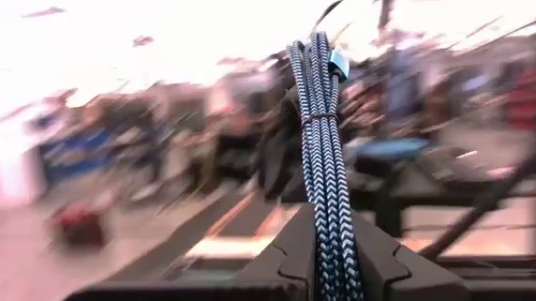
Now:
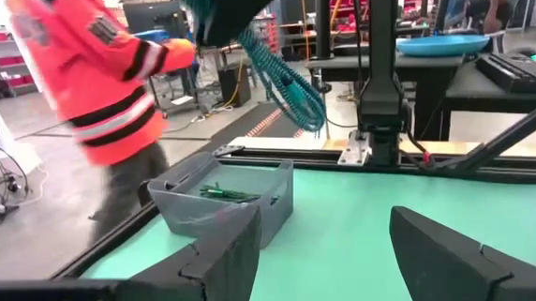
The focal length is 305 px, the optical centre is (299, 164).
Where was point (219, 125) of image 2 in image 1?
[182, 217]
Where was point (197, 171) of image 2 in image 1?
hidden
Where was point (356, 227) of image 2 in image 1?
out of view
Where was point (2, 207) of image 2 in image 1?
out of view
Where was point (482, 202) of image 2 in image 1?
out of view
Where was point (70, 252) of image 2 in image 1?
out of view
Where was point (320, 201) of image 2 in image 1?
out of view
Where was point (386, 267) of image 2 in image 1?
out of view
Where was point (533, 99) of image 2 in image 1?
[465, 199]
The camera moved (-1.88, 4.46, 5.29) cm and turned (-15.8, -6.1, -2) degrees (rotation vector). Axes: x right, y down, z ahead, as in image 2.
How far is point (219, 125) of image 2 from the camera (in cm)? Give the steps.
Same point in image 1: (182, 217)
Lens distortion: small
Without the rotation = (182, 217) rotated by (15.8, 6.1, 2) degrees = (219, 128)
Shift in y = 128 - 125 = 3 px, too small to triangulate
Depth by eye ≈ 365.7 cm
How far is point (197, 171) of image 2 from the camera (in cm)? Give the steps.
Same point in image 1: hidden, so can't triangulate
Depth by eye ≈ 55.7 cm
